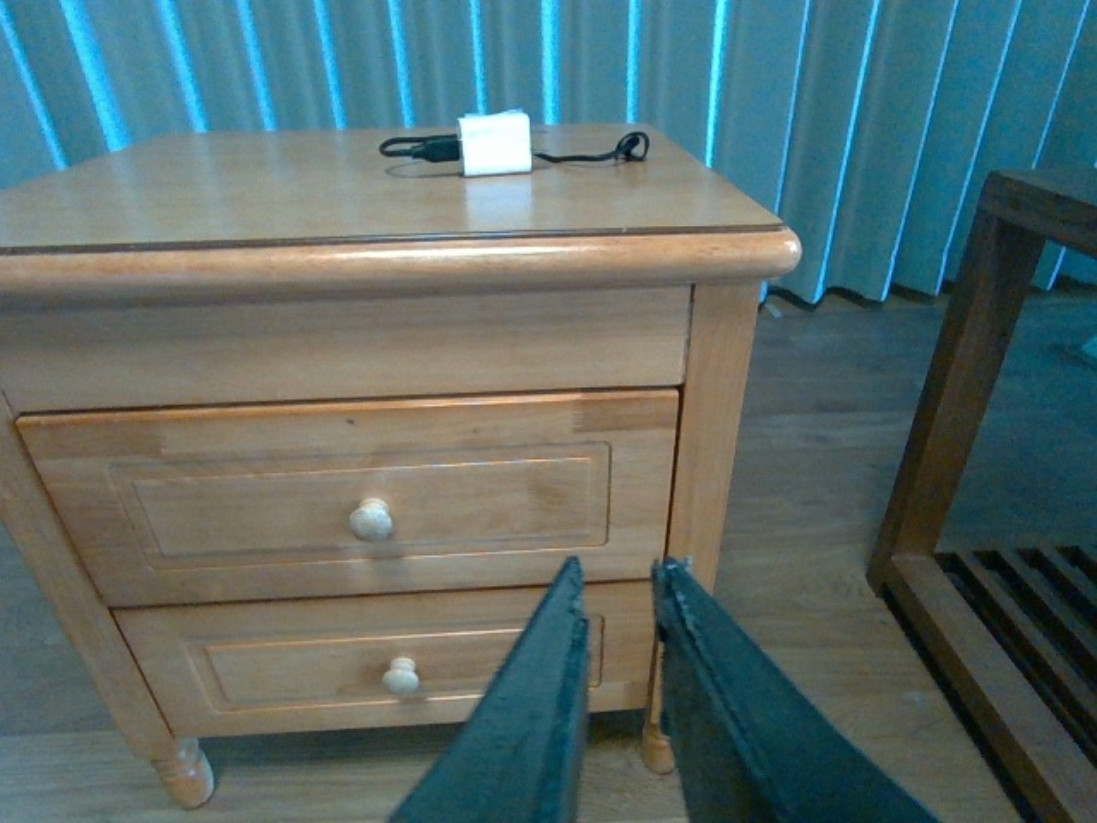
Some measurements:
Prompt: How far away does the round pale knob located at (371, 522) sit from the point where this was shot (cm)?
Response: 40.0

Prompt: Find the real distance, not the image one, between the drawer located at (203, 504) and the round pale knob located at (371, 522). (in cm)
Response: 10.5

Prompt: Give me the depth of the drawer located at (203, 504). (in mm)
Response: 409

